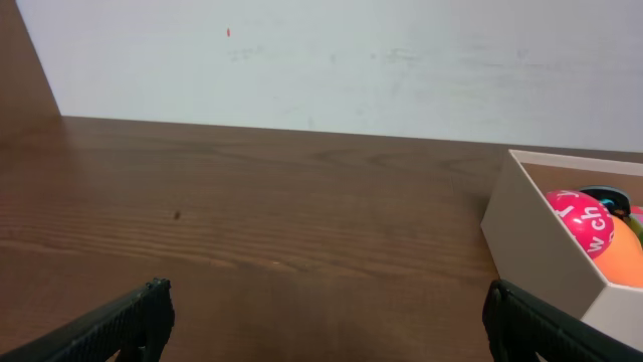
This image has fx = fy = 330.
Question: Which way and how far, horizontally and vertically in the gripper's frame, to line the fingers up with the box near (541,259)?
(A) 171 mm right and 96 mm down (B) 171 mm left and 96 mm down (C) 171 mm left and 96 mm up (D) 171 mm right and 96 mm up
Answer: (A) 171 mm right and 96 mm down

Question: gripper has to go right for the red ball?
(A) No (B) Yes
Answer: (B) Yes

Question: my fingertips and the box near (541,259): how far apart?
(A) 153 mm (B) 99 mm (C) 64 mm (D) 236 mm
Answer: (D) 236 mm

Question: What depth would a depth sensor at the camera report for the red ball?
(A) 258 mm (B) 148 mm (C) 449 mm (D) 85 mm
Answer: (A) 258 mm

